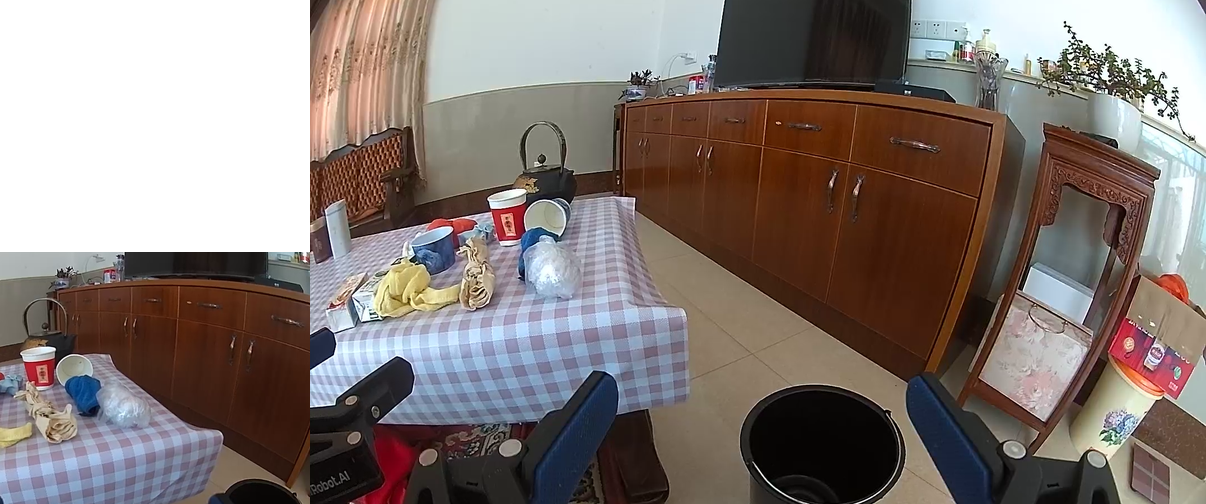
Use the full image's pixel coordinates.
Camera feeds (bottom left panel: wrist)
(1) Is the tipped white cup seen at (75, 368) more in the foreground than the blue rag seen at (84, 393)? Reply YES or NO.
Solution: NO
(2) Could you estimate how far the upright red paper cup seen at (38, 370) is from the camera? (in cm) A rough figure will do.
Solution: 43 centimeters
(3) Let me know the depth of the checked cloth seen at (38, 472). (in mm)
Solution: 235 millimeters
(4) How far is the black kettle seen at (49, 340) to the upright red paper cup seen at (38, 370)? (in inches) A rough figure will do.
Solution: 6 inches
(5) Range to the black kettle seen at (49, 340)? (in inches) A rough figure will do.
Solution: 22 inches
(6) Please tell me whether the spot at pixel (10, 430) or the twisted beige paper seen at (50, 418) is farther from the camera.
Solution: the twisted beige paper seen at (50, 418)
